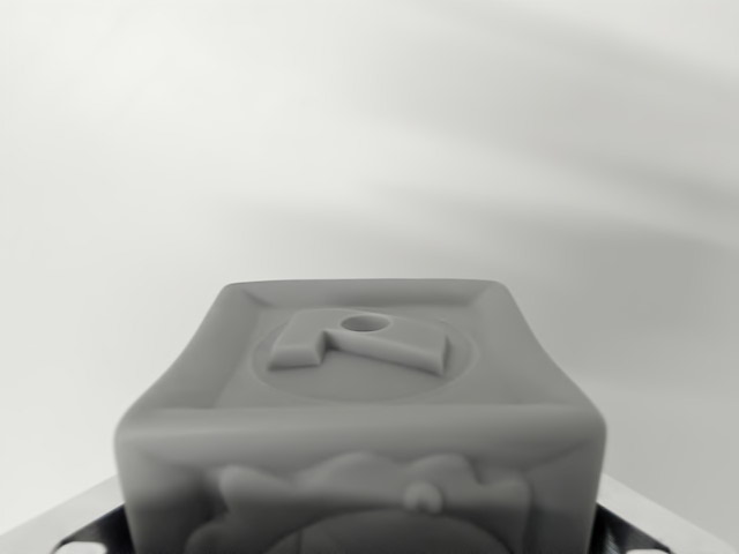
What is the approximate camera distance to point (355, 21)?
0.795 ft

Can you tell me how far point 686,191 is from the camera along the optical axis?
26.1cm

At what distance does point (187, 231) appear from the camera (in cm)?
26.6

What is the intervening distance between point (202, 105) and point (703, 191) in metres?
0.223

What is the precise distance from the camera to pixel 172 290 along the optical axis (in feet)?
0.899

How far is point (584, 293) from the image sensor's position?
0.275 meters

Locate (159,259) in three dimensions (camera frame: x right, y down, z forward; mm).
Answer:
(-100, -9, 270)

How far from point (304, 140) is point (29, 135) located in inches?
4.66

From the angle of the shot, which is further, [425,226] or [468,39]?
[425,226]

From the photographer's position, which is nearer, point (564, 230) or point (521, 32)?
point (521, 32)

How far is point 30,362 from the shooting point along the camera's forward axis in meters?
0.284

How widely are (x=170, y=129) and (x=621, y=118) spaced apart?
195mm

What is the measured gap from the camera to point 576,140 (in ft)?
0.838

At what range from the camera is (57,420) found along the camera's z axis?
0.292m

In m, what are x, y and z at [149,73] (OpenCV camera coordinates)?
(-0.096, -0.087, 0.248)

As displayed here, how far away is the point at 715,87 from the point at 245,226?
0.212 m

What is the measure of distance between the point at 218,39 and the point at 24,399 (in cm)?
19.7

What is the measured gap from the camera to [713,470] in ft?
0.984

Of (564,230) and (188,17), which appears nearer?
(188,17)

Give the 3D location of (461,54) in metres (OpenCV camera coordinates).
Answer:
(0.035, -0.094, 0.246)
